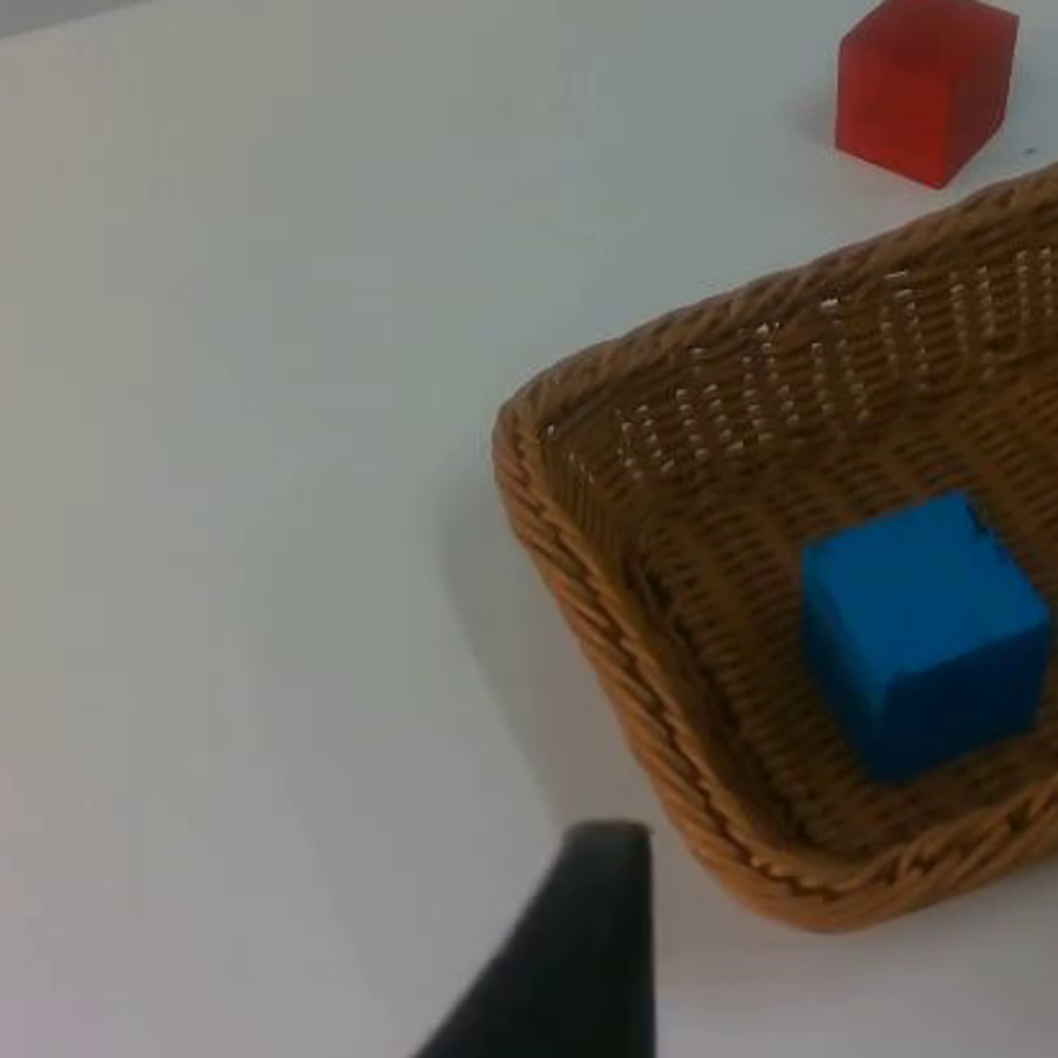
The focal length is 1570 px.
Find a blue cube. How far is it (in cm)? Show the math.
Position in the image: (926, 626)
Edges: (880, 518), (972, 749)
Apparent size = √((972 − 880)² + (749 − 518)²) = 249 px
Physical size ≈ 6.8 cm
Depth = focal length × physical size ÷ apparent size = 1570 × 6.8 ÷ 249 = 42.9 cm
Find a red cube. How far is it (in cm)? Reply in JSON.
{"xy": [926, 62], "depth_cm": 56.8}
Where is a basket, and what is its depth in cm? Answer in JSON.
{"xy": [990, 349], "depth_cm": 51.5}
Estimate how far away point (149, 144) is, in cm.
64.3
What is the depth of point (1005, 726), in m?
0.429
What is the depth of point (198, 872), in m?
0.432
